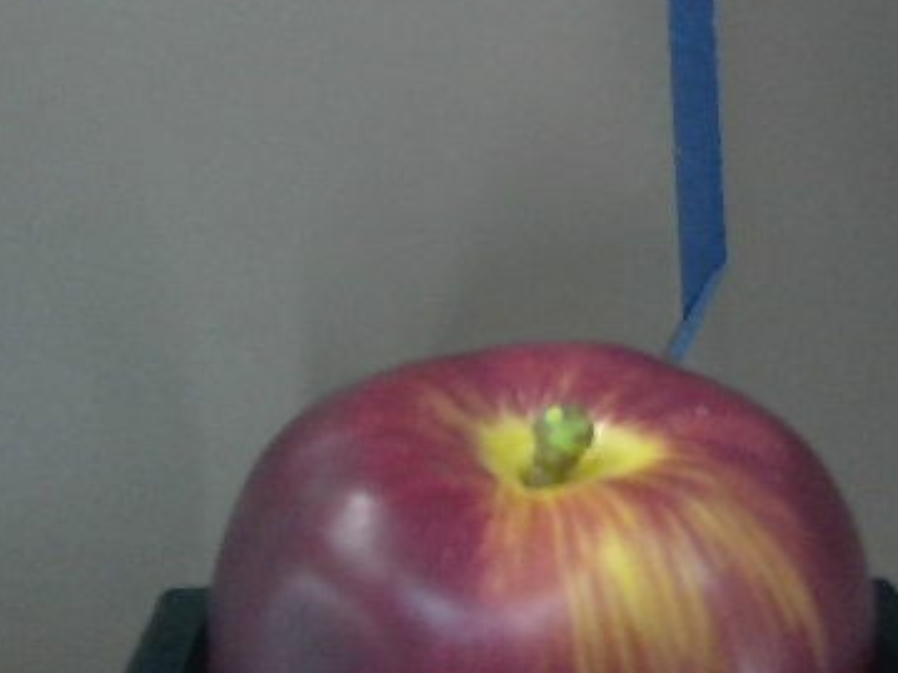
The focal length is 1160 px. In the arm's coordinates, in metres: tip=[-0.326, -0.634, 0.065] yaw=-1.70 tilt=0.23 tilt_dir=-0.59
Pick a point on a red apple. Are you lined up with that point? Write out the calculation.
Red apple: pixel (542, 606)
Spot straight below the gripper: (520, 623)
Offset right in the picture ≈ -0.002 m
Offset up in the picture ≈ 0.009 m
Picture right, in the arm's axes = (cos(yaw), sin(yaw)) = (cos(-1.70), sin(-1.70)) = (-0.129, -0.992)
Picture up, in the arm's axes = (-sin(yaw), cos(yaw)) = (0.992, -0.129)
Move = offset right × picture right + offset up × picture up = -0.002 × (-0.129, -0.992) + 0.009 × (0.992, -0.129) = (0.009, 0.001) m
Target = tip + move = (-0.326, -0.634) + (0.009, 0.001) = (-0.317, -0.633) m
Length of the move = √(0.009² + 0.001²) = 0.009 m
Lined up (within 0.02 m)? 0.009 < 0.02, so yes
